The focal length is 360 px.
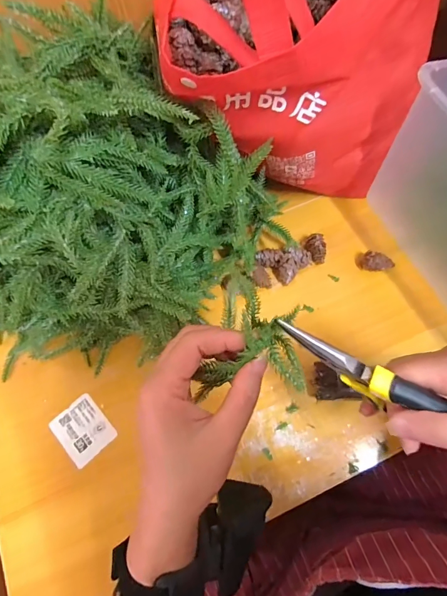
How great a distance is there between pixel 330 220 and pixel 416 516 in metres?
0.342

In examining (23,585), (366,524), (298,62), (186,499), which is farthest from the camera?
(366,524)

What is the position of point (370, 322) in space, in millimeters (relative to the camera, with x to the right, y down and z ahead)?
(168, 27, 401)

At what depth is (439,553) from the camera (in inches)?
8.88

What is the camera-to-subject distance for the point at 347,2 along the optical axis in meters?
0.235

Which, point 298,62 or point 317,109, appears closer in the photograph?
point 298,62

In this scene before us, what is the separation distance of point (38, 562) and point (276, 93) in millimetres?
466

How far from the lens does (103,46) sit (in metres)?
0.301

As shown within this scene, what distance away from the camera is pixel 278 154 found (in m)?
0.345

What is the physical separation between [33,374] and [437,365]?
39.5 centimetres

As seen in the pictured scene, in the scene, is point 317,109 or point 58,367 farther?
point 58,367

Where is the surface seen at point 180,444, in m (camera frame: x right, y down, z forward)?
(-0.023, 0.080, 0.201)

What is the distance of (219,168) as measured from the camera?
31.4 cm

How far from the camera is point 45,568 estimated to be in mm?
345

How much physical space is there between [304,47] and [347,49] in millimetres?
54

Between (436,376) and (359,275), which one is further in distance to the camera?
(359,275)

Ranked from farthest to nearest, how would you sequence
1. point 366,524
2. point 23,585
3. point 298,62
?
point 366,524 → point 23,585 → point 298,62

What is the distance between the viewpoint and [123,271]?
301mm

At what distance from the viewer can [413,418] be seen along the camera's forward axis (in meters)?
0.205

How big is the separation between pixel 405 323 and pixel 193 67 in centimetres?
34.0

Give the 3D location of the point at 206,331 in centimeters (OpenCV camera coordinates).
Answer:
(-1.0, 2.0, 21.6)

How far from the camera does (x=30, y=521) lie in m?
0.354

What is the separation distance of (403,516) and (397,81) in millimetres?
439
